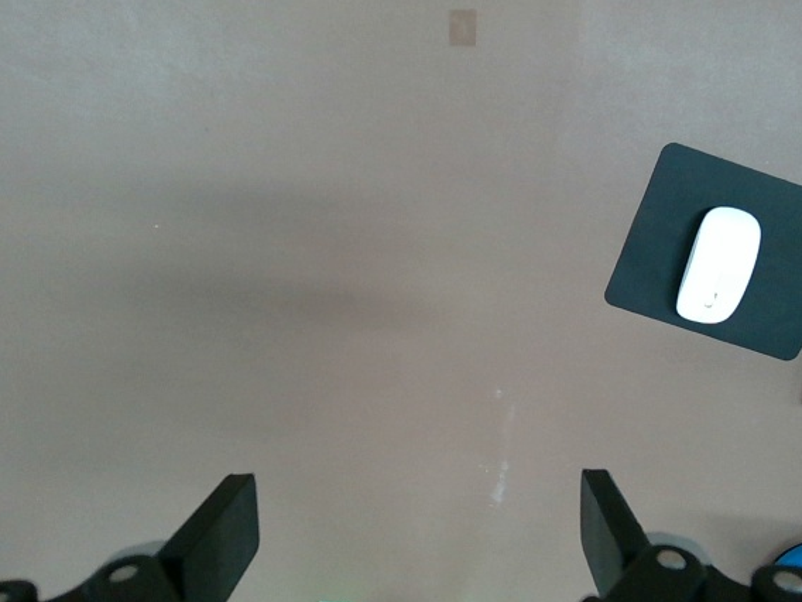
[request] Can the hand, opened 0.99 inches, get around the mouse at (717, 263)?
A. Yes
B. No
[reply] B
